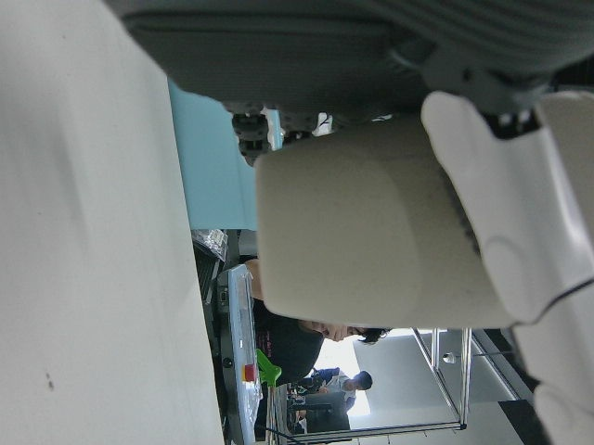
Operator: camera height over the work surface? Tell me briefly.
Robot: The camera is at 14.4 cm.
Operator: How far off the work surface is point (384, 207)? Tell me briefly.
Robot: It's 16.3 cm up.
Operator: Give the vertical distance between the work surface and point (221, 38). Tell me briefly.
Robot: Its height is 13.1 cm.
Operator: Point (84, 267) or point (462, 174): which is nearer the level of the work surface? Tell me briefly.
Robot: It's point (84, 267).
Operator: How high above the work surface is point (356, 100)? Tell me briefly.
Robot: Its height is 15.7 cm.
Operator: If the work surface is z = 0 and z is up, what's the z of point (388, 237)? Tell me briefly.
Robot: It's 16.3 cm up.
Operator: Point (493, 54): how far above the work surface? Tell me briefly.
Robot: Its height is 17.2 cm.
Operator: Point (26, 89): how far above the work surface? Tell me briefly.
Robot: It's 0.0 cm up.
